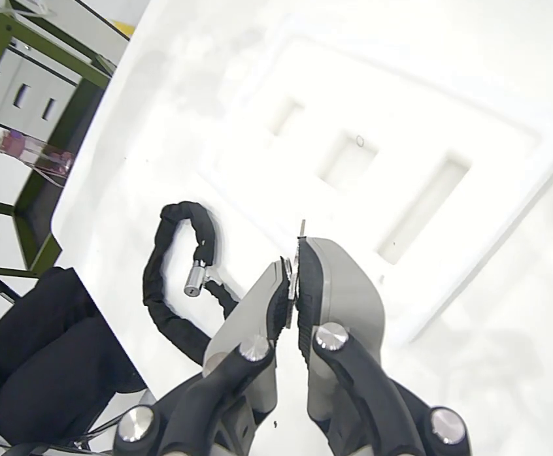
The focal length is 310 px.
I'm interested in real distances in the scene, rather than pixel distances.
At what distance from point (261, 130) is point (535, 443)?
380mm

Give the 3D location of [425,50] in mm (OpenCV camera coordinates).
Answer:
(141, -171, 298)

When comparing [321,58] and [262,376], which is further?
[321,58]

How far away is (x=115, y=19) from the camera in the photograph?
202.6 cm

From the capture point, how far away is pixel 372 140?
282mm

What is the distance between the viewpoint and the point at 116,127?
0.591 metres

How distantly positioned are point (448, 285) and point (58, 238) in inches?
28.15

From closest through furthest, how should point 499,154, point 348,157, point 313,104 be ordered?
point 499,154 < point 348,157 < point 313,104

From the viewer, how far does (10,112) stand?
61.58 inches

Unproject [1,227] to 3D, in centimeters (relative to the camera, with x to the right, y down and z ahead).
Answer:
(-199.3, -0.6, 232.8)

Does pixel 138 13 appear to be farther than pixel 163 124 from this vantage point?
Yes

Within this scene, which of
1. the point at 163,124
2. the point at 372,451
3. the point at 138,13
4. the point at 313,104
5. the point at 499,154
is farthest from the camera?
the point at 138,13

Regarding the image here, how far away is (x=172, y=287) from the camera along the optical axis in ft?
1.435

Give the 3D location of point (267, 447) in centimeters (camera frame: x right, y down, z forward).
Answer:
(-1.3, 24.0, 31.3)

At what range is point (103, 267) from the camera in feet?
1.780

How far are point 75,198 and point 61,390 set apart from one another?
0.414 m

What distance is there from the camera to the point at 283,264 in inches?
4.61

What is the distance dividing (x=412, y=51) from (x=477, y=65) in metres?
0.065

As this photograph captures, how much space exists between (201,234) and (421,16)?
0.336 meters

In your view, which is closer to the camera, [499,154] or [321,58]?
[499,154]

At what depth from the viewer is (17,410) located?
659mm

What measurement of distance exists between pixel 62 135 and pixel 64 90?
29.83 inches

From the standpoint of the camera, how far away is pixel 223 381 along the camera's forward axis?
0.074 metres
